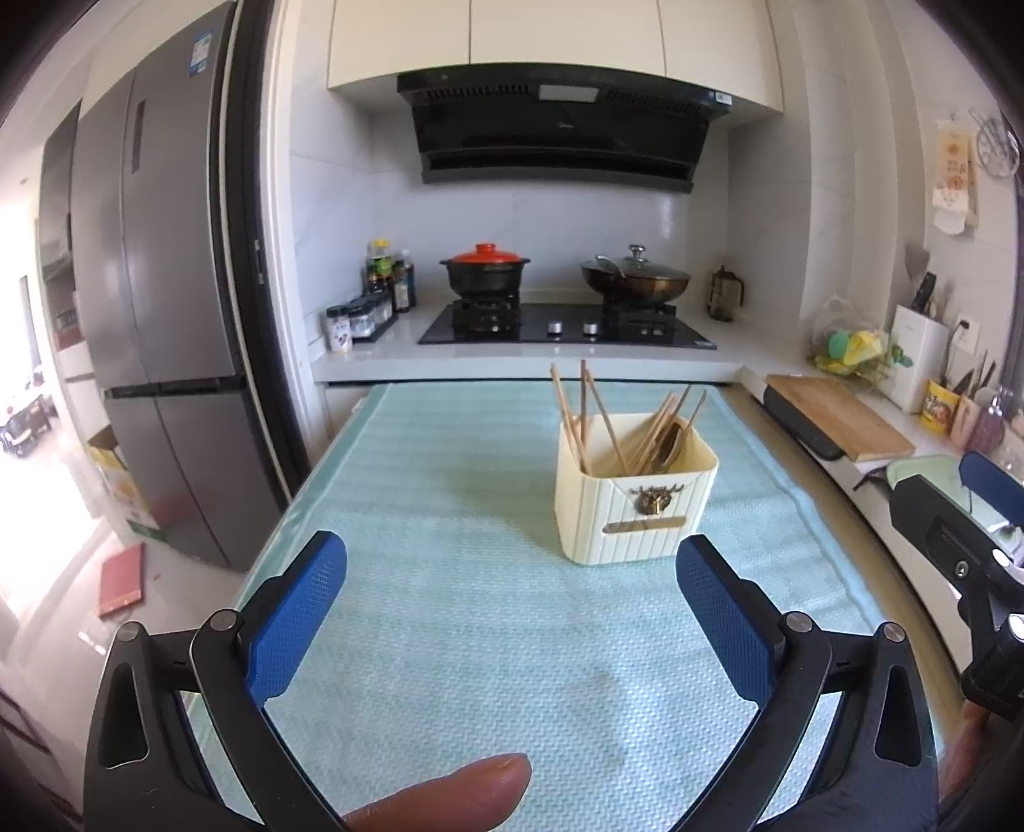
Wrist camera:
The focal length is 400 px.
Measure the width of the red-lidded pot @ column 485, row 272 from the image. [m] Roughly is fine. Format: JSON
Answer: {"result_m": 0.20}
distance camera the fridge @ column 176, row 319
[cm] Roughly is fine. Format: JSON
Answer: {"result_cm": 72}
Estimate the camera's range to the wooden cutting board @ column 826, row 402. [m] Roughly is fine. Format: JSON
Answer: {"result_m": 0.59}
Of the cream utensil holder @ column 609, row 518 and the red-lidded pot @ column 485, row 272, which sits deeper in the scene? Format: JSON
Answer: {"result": "red-lidded pot"}
